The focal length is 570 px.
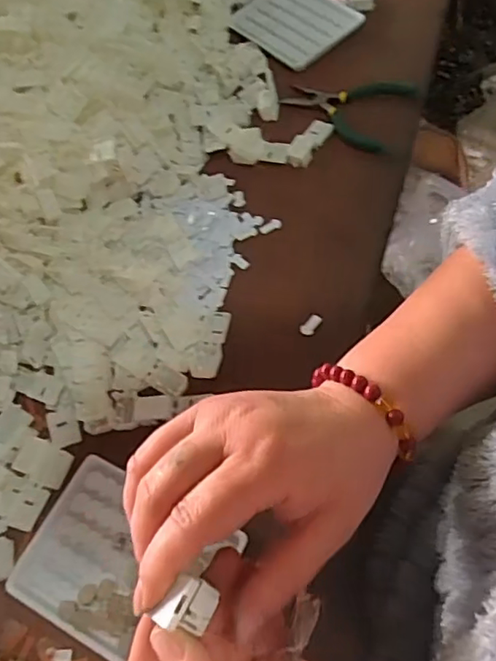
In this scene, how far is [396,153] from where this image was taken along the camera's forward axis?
0.49 metres

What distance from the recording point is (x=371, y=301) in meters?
0.43

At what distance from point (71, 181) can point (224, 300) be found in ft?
0.55

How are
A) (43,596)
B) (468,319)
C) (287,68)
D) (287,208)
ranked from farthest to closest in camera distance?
(287,68) > (287,208) > (43,596) > (468,319)

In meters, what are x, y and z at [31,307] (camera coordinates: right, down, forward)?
(-0.170, -0.019, 0.477)

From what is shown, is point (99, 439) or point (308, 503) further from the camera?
point (99, 439)

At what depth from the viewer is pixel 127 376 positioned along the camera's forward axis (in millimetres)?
430

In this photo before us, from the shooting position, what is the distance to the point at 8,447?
0.42 m

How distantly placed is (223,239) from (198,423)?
0.878ft

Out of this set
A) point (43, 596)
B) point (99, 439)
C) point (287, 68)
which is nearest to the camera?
point (43, 596)

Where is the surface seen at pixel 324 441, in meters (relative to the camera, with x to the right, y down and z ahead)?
(0.033, 0.047, 0.239)

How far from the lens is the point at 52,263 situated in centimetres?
48.7

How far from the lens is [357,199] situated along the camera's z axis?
18.90 inches

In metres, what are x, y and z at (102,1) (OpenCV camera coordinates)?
(-0.139, -0.321, 0.573)

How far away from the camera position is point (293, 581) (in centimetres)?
22.7

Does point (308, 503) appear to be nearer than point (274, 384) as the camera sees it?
Yes

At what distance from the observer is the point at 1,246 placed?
0.49 m

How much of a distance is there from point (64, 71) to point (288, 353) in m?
0.32

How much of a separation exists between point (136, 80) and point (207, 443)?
446 millimetres

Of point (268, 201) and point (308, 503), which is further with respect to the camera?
point (268, 201)

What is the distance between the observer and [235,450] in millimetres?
225

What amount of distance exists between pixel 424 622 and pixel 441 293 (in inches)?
8.39

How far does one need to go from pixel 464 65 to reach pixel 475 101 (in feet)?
0.33
